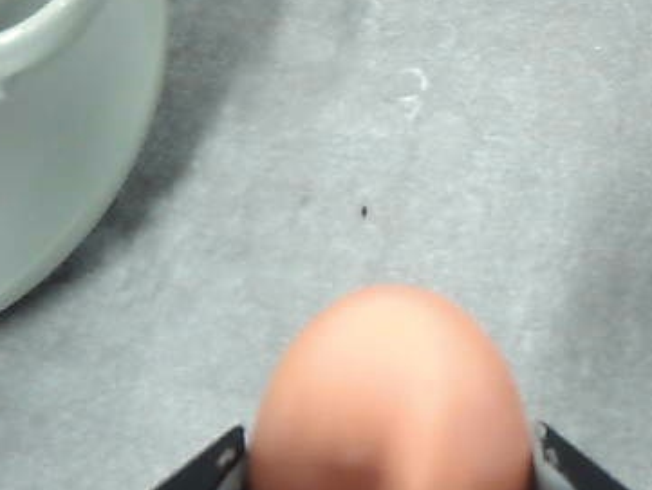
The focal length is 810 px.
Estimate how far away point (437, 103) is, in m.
0.32
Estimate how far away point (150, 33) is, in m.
0.29
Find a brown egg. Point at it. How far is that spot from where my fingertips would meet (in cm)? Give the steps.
Where the fingertips would meet: pixel (389, 447), depth ≈ 13.4 cm
Brown egg: pixel (389, 451), depth ≈ 10.3 cm
Forward = object depth − fingertip depth = 10.3 − 13.4 = -3.1 cm
Right of the fingertips ≈ 0.0 cm
Down from the fingertips ≈ -0.5 cm
Straight-line distance = √(forward² + right² + down²) = √((-3.1)² + 0.0² + (-0.5)²) = 3.1 cm
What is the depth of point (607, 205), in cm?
29.3
